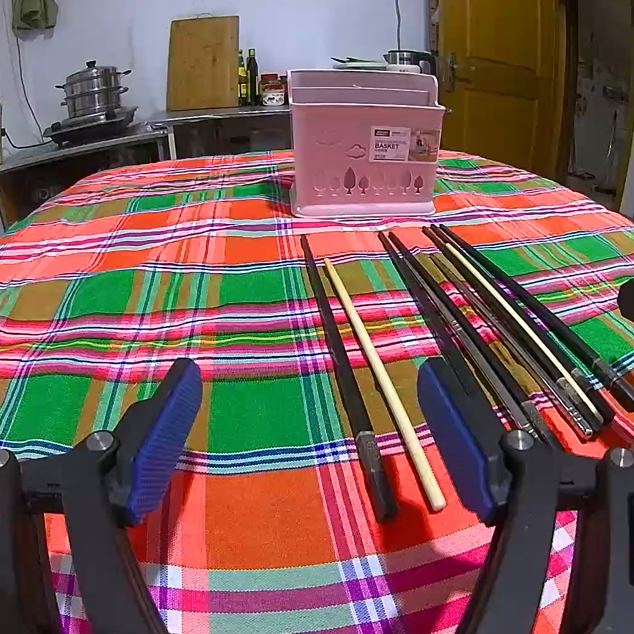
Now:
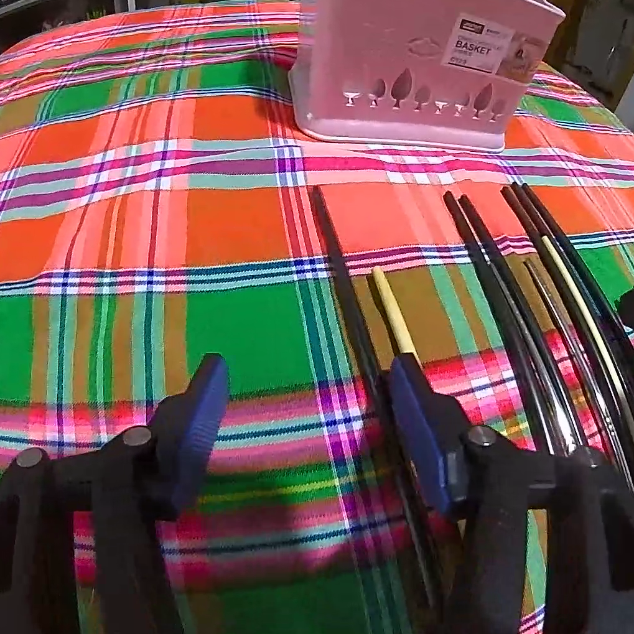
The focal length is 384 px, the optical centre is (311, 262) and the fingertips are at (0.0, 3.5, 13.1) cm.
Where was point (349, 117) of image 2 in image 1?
[321, 203]
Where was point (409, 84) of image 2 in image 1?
[353, 178]
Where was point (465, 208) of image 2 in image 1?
[391, 238]
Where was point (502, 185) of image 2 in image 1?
[423, 227]
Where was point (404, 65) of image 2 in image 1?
[348, 166]
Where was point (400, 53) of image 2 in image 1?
[344, 158]
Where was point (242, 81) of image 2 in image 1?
[259, 193]
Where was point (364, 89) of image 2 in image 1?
[327, 185]
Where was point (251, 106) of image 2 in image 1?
[264, 205]
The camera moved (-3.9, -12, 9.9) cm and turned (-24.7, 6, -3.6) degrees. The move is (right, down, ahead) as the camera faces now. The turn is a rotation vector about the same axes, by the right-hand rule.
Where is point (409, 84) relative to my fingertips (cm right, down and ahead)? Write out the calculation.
Match in image 1: (353, 178)
Lens distortion: too large to triangulate
Depth by eye: about 19.3 cm
Right of the camera: about 5.5 cm
Down from the camera: about -10.0 cm
Offset = (right, down, depth) - fingertips = (5.5, -10.0, 19.3) - (0.0, 3.5, 13.1) = (5.5, -13.5, 6.2) cm
Between the fingers? no
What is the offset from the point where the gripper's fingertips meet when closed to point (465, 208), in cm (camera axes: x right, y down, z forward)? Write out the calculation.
Match in image 1: (391, 238)
Lens distortion: small
With the camera's turn undone = (391, 238) rotated by (24.7, -6, 3.6) degrees = (364, 62)
Parallax in y = 62 - 208 = -146 px
Pixels from centre = 62 - 262 = -200 px
Depth = (focal length * move down - pixels from centre * move ahead) / parallax = (384 * (-12) - (-200) * 9.9) / (-146) = (-4608 - (-1980)) / (-146) = -2628 / (-146) = 18.0 cm
Right of the camera: about 7.8 cm
Down from the camera: about -2.7 cm
Offset = (right, down, depth) - fingertips = (7.8, -2.7, 18.0) - (0.0, 3.5, 13.1) = (7.8, -6.2, 4.9) cm
Between the fingers? no
